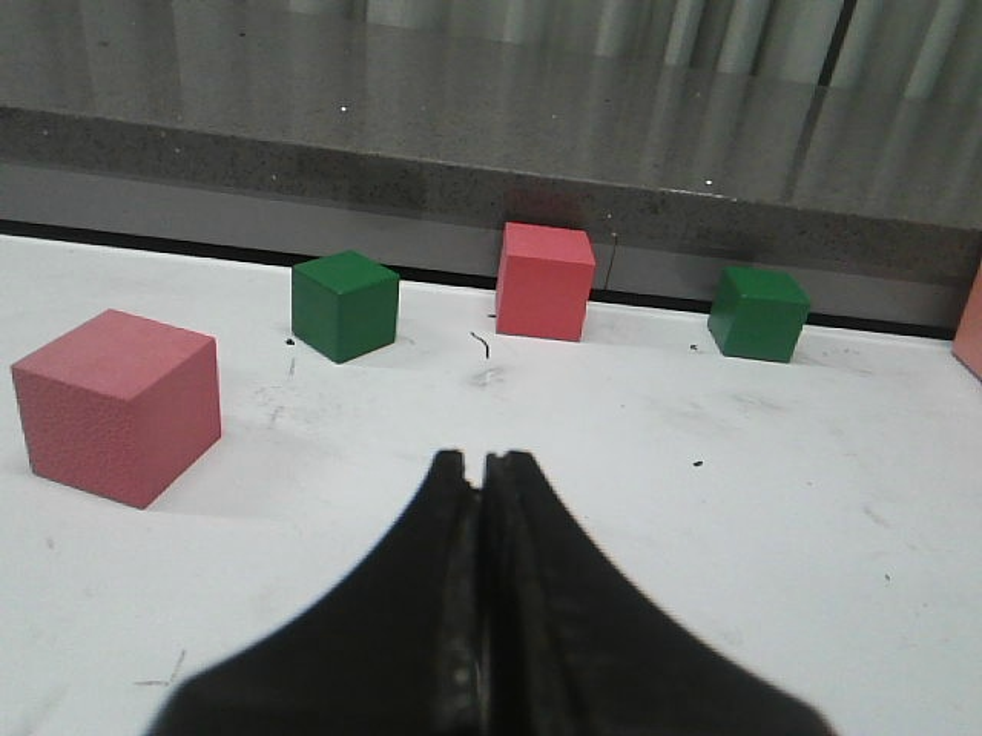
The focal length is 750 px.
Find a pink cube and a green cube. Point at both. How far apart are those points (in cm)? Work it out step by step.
Pink cube: pixel (117, 397), depth: about 31.1 cm
Green cube: pixel (346, 295), depth: about 44.3 cm
Difference across the image: about 8.4 cm
Depth difference = 44.3 - 31.1 = 13.2 cm
Distance = sqrt(difference across the image^2 + depth difference^2) = sqrt(8.4^2 + 13.2^2) = 15.6 cm
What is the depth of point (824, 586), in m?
0.351
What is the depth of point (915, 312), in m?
0.599
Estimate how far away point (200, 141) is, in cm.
53.2
